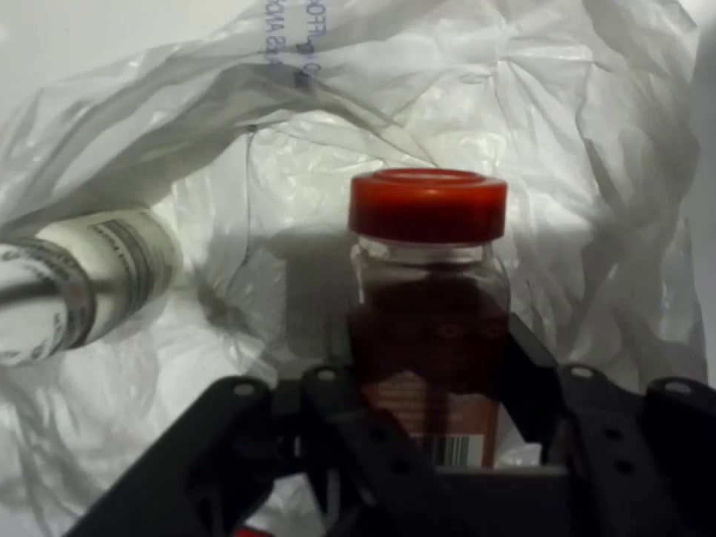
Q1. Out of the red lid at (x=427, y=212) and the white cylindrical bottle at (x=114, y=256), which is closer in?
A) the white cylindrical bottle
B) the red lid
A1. B

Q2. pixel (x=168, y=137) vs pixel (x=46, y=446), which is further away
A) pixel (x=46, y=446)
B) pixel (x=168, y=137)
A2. A

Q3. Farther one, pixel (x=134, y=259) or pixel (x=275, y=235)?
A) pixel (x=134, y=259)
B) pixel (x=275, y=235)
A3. B

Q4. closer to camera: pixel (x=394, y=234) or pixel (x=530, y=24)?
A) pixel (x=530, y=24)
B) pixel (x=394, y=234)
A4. B

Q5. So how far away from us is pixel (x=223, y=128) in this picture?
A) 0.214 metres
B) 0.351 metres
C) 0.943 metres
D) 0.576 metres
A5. A

